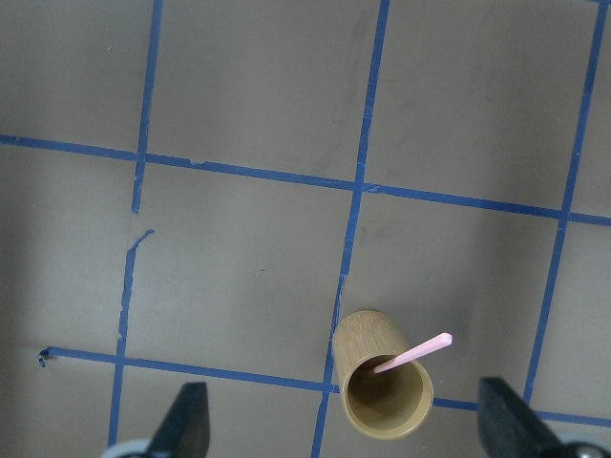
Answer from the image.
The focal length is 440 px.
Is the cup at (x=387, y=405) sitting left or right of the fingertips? right
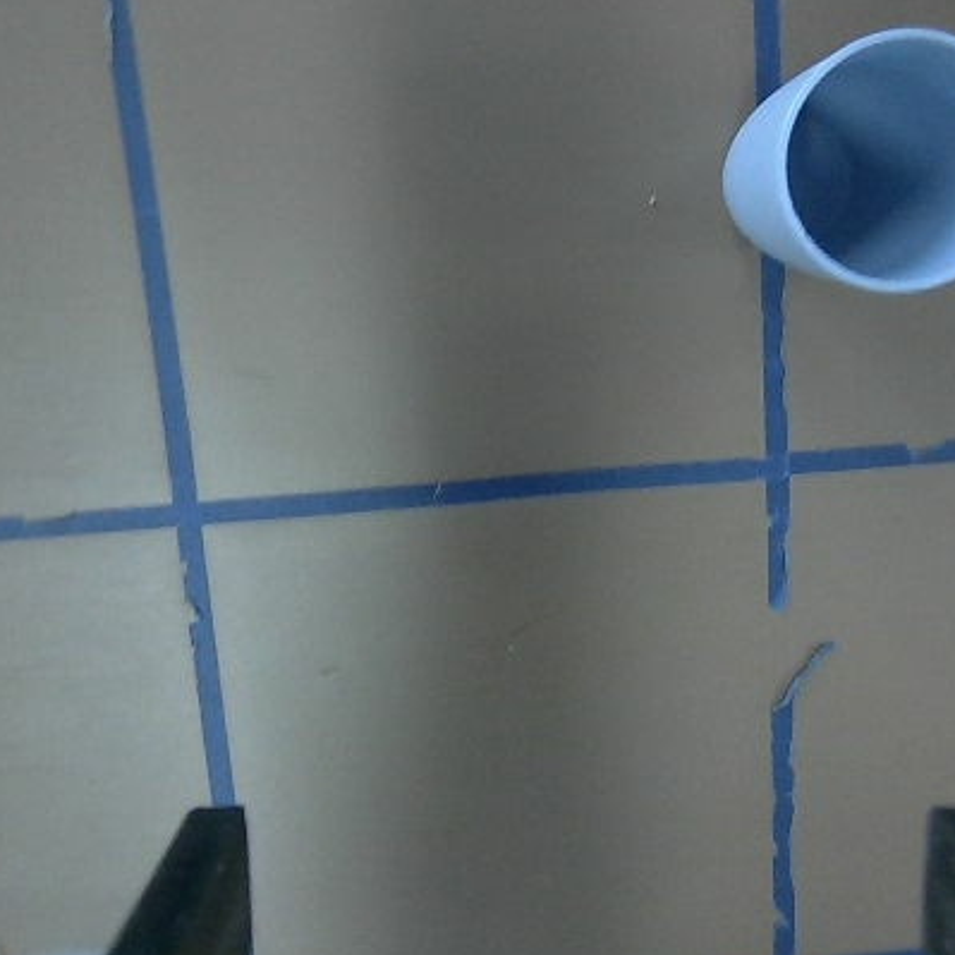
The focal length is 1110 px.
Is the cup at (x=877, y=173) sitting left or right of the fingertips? right
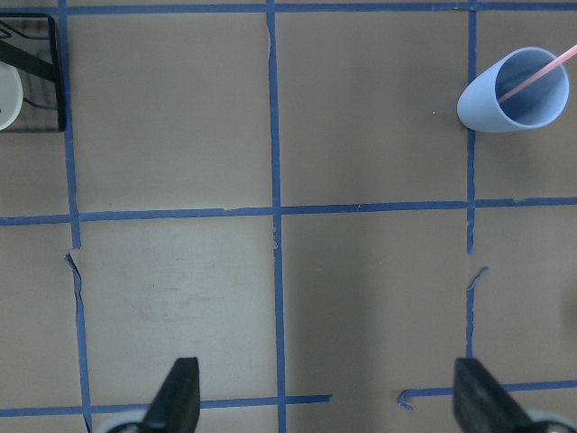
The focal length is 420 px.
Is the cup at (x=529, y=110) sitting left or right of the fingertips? right
